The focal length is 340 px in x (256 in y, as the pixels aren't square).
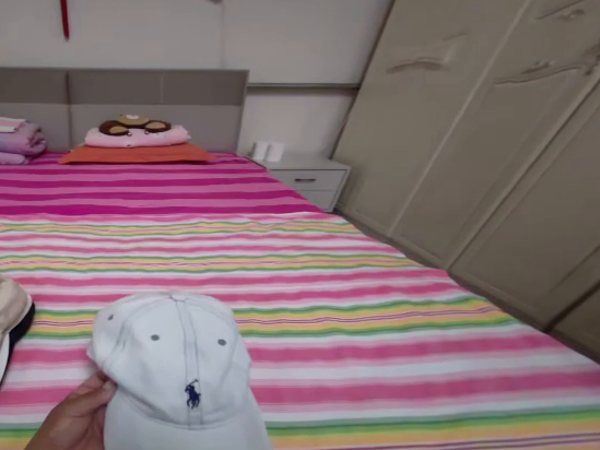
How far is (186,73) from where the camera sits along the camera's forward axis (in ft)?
6.367

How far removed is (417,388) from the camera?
0.547m

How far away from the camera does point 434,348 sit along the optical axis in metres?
0.636

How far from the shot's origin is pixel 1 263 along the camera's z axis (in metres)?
0.510

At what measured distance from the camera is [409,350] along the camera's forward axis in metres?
0.612

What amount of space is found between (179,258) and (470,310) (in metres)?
0.514

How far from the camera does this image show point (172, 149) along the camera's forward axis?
62.80 inches

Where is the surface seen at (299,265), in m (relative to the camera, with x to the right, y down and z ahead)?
(0.000, 0.113, 0.791)

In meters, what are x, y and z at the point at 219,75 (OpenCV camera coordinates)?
(-0.418, -1.099, 1.995)

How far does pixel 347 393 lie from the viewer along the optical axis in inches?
19.63

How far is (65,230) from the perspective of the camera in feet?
2.449

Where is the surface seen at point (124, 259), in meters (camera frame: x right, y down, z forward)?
(-0.343, 0.093, 0.661)

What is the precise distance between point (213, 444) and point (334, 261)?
61.6cm

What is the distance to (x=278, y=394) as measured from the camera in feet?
1.501

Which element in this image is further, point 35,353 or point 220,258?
point 220,258

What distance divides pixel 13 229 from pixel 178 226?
44.1 cm

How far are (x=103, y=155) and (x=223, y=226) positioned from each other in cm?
92.5

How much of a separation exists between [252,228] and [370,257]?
277 mm

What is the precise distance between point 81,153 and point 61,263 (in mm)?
1105
